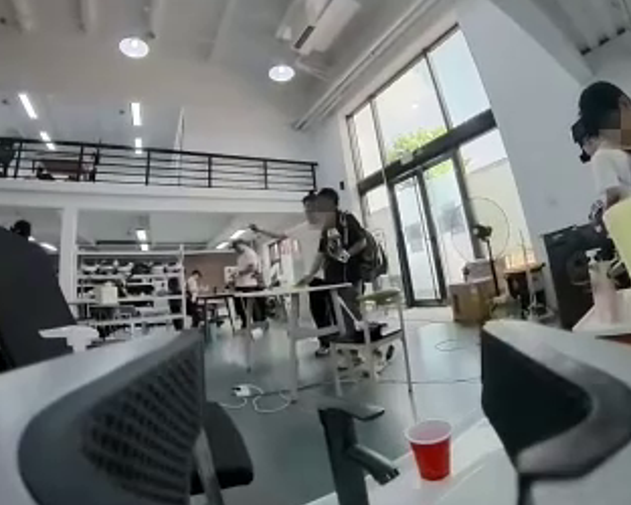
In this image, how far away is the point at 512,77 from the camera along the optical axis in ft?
9.559

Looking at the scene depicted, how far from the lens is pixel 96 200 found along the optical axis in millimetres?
4691

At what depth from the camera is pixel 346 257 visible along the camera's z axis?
99.86 inches

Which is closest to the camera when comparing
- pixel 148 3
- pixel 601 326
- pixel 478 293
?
pixel 601 326

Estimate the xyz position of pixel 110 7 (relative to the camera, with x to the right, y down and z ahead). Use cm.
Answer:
(-388.4, -414.2, 385.0)

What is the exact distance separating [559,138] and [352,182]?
410.0cm

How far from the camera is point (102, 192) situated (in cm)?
471.7

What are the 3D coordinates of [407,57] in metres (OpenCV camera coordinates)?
(1.606, -3.412, 4.493)

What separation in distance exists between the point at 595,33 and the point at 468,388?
3462 millimetres

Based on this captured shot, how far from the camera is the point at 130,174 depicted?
16.401 ft

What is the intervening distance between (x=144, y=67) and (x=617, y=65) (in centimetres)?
744.3

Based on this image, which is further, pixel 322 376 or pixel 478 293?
pixel 478 293

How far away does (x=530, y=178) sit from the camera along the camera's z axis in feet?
9.968

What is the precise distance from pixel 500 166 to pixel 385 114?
2.633 meters

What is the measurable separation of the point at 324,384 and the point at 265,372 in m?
0.691

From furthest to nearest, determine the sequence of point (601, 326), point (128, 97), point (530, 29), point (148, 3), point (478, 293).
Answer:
point (128, 97) → point (148, 3) → point (478, 293) → point (530, 29) → point (601, 326)

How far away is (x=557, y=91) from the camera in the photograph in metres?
2.511

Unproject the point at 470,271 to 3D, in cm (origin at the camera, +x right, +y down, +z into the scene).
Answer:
(192.5, 29.9, 360.3)

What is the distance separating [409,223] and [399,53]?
3.053 metres

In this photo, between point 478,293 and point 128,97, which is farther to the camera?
point 128,97

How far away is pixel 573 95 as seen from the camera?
93.23 inches

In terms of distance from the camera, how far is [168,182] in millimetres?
5516

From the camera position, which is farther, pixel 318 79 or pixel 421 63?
pixel 318 79
